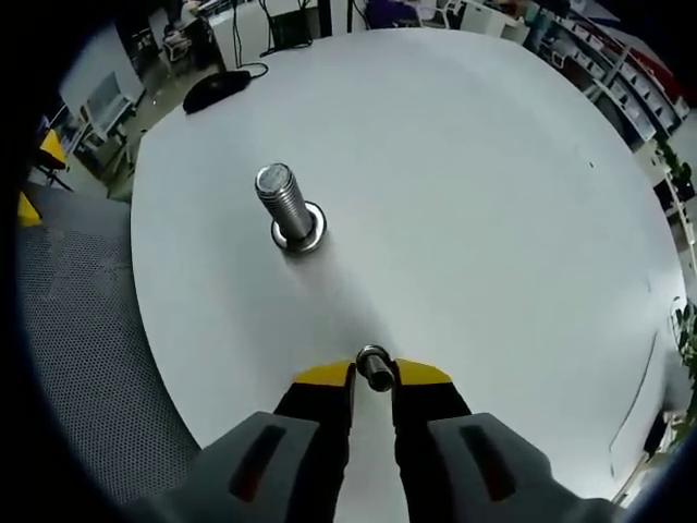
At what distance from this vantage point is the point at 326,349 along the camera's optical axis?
0.435ft

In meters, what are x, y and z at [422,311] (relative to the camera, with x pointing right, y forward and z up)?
(0.037, 0.140, -0.032)

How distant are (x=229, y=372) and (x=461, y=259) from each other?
0.18 m

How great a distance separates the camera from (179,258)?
0.487 feet

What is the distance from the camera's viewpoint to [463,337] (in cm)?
13.5

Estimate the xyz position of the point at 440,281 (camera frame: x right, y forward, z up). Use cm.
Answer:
(5.1, 14.6, -1.4)

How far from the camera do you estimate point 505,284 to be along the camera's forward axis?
0.478 ft

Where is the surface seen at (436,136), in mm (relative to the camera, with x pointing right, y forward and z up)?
(68, 187, 116)

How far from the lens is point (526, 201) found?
169mm

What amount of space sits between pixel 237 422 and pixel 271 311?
8.9cm

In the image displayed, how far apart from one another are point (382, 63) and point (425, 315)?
32.7 cm

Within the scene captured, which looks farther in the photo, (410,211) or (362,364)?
(410,211)

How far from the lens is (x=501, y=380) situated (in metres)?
0.12

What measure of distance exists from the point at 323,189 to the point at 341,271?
0.07 m

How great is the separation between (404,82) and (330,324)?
11.03 inches

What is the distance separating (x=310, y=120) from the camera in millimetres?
191

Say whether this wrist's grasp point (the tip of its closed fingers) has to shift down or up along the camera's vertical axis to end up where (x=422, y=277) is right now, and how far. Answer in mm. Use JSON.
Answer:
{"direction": "up", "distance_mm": 44}

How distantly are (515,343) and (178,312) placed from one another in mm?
258

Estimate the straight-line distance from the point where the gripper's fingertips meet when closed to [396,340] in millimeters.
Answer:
13

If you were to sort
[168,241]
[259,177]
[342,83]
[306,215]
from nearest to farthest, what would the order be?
[259,177] → [306,215] → [168,241] → [342,83]

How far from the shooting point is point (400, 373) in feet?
0.29

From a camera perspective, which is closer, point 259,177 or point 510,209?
point 259,177

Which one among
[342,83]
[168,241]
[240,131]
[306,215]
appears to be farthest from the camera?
[342,83]

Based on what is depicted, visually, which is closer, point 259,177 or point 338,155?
point 259,177

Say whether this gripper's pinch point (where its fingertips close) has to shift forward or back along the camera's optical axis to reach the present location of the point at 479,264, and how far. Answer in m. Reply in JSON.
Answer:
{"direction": "forward", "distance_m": 0.022}

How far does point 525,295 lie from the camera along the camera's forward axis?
0.470 feet

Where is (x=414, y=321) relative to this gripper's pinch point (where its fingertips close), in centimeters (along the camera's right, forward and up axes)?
(2.0, 1.1, 1.7)
